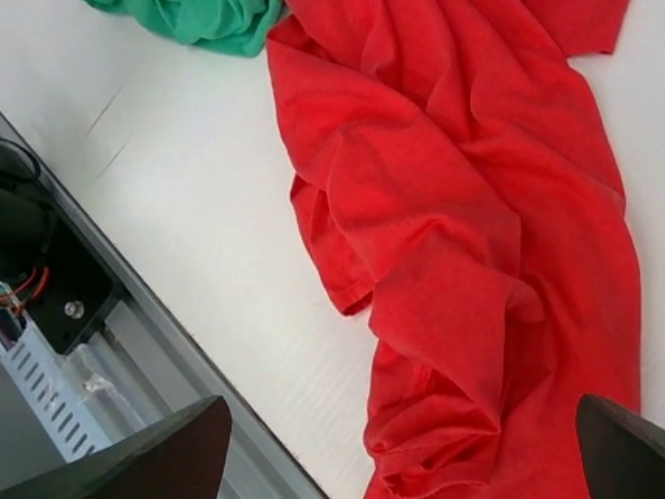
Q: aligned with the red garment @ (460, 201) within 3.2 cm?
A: No.
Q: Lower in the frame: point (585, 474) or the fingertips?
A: Point (585, 474).
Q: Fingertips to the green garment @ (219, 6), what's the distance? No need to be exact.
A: 37 cm.
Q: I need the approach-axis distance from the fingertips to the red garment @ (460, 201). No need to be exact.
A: 17 cm.
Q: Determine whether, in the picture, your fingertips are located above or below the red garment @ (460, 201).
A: Below.
